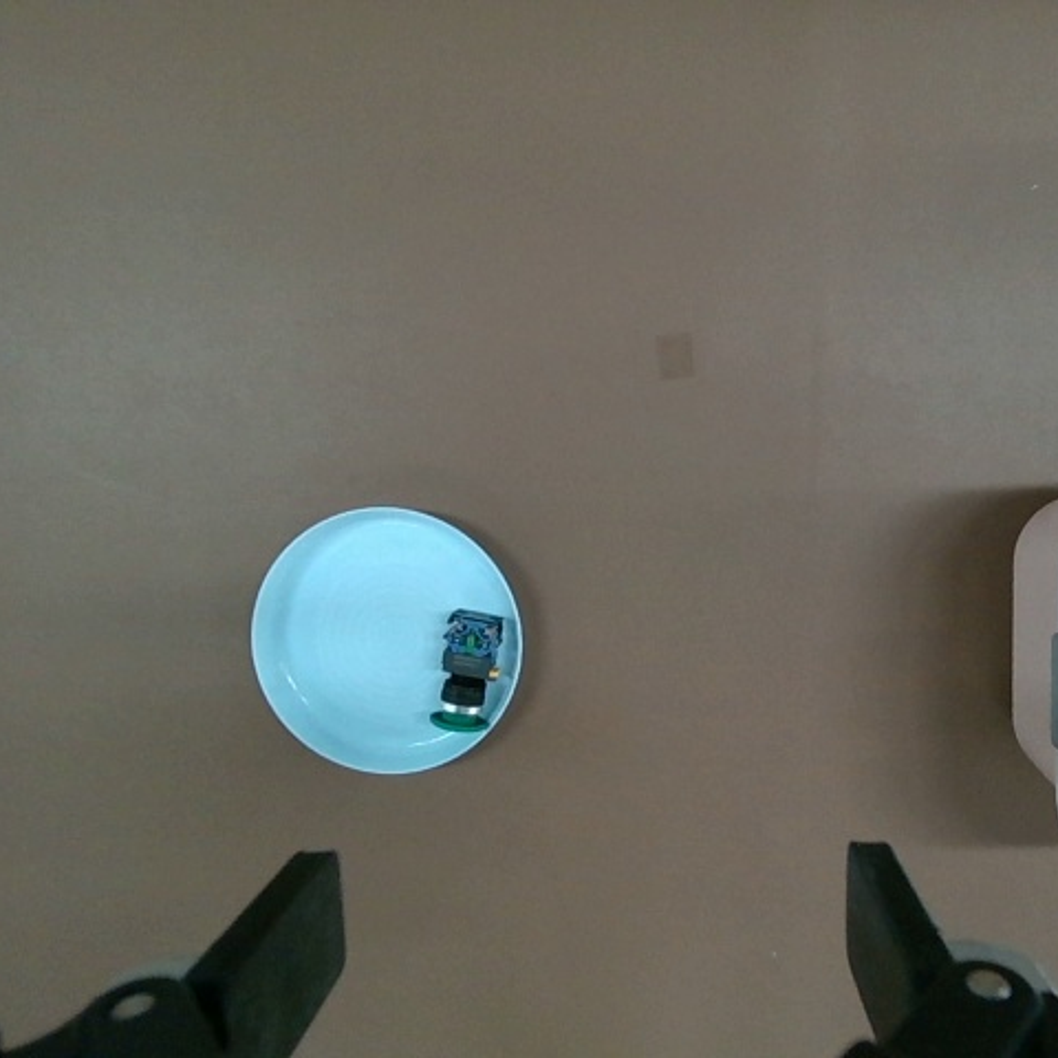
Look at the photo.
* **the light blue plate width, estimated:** 18.4 centimetres.
